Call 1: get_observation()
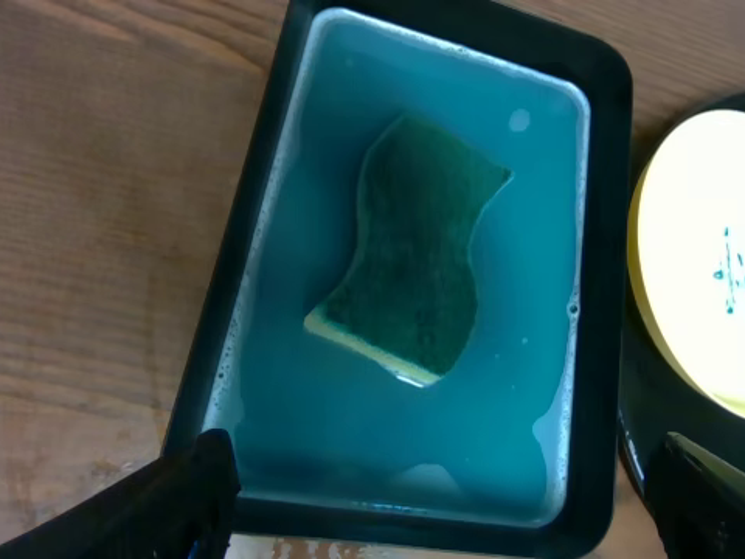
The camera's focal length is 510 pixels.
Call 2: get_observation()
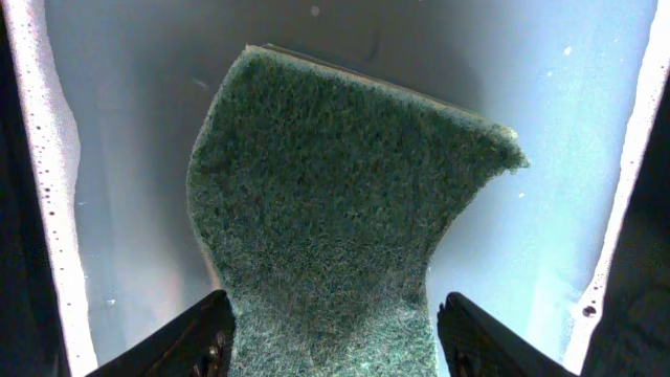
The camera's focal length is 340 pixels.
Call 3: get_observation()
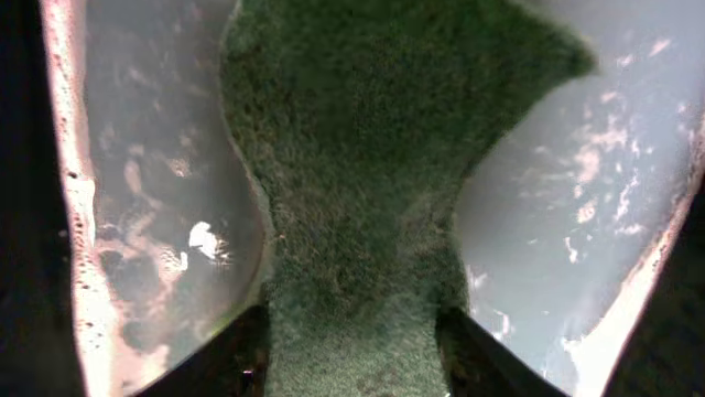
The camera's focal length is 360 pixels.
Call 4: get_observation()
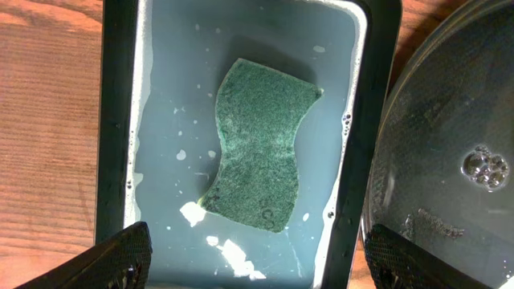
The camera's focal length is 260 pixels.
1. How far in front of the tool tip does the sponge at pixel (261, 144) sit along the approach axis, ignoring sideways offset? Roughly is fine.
About 10cm.
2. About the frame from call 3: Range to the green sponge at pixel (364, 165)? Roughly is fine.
About 9cm.
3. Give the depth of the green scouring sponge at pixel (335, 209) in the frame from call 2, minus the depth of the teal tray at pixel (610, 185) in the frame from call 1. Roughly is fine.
-20cm.
